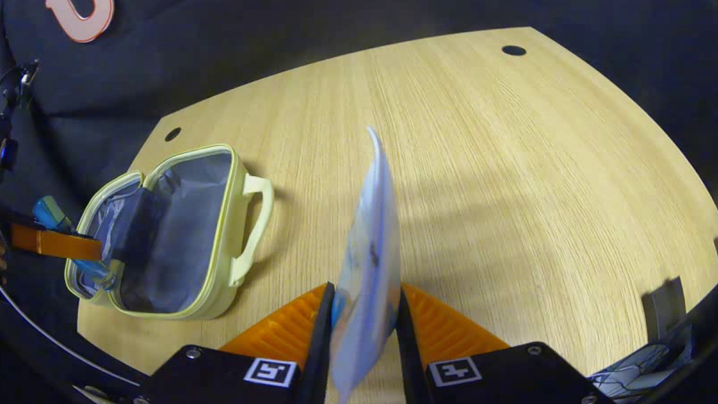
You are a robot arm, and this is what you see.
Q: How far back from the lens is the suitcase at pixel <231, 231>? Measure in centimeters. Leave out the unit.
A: 31
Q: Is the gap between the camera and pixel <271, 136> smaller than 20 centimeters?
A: No
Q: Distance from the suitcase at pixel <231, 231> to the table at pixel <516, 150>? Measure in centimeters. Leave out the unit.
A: 38
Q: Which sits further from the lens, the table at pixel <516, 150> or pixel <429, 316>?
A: table at pixel <516, 150>
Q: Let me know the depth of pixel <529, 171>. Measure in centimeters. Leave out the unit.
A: 31
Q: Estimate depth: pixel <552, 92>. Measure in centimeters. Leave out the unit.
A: 37
